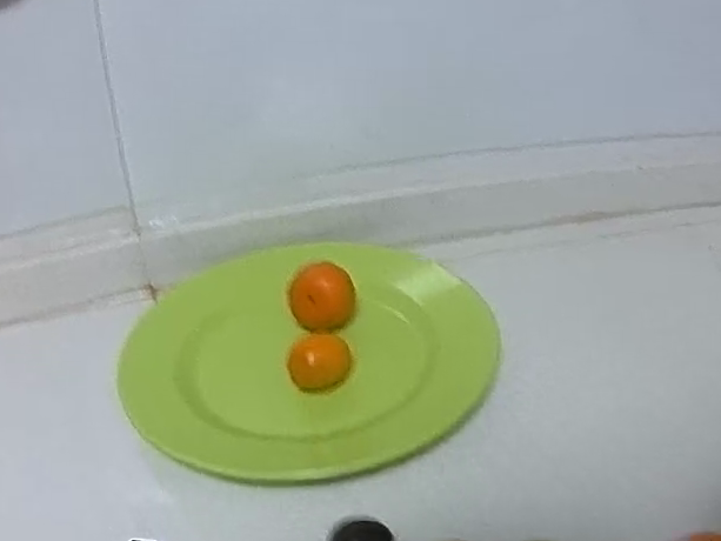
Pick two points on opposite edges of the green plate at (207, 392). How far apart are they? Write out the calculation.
Physical size: about 21.5 cm
Edge pixels: (116, 380), (498, 346)
Apparent size = sqrt((498 - 116)^2 + (380 - 346)^2) = 384 px
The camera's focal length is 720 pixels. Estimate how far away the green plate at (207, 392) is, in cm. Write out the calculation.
Depth = focal length * physical size / apparent size = 720 * 21.5 / 384 = 40.3 cm
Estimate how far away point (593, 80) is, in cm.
50.9
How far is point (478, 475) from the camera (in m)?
0.348
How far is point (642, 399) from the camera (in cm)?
39.1
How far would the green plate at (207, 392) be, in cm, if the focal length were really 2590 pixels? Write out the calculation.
Depth = focal length * physical size / apparent size = 2590 * 21.5 / 384 = 145.0 cm
